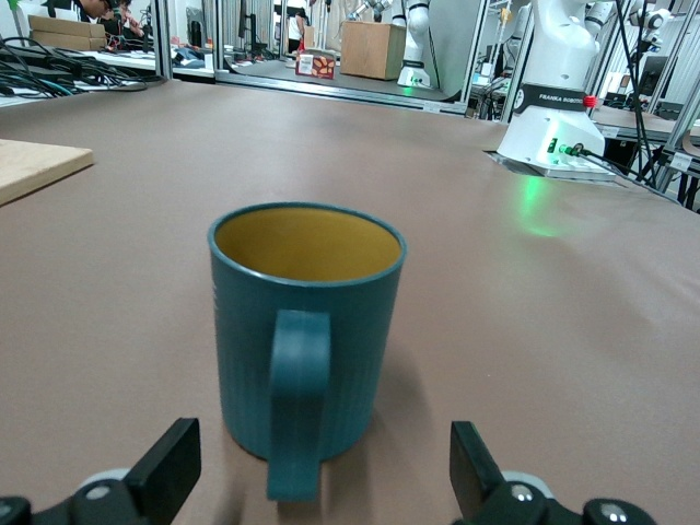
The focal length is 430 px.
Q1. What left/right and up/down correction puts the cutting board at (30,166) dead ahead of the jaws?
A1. left: 32 centimeters, up: 14 centimeters

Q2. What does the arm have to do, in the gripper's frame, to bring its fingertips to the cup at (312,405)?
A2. left: 0 centimeters, up: 2 centimeters, back: 3 centimeters

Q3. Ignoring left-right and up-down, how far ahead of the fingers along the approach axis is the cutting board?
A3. 28 centimeters

